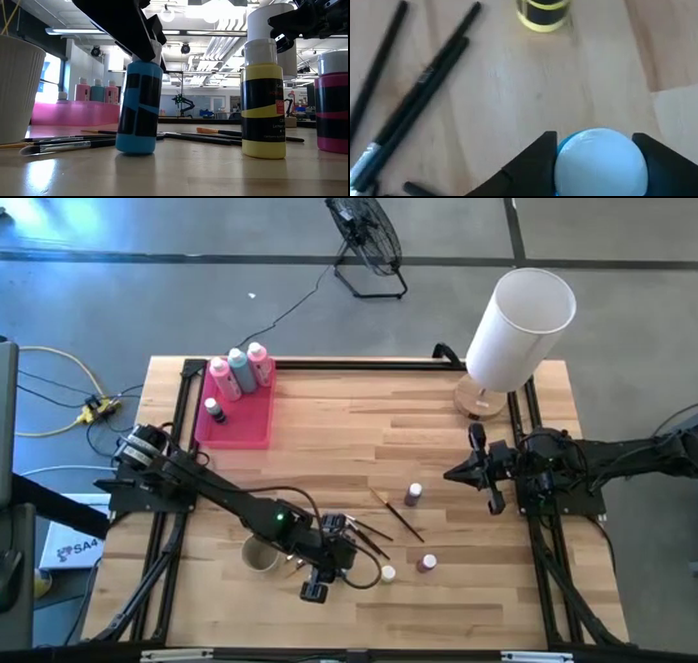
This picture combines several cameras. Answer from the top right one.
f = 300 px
1. What's the depth to the spot at (694, 10) (cm)?
20.1 centimeters
2. Find the distance between the blue paint pot at pixel (599, 180) and the spot at (549, 50). Measure in cm.
12.6 centimeters
3. Distance of the spot at (448, 185) from the lens (cm)?
18.0 centimeters
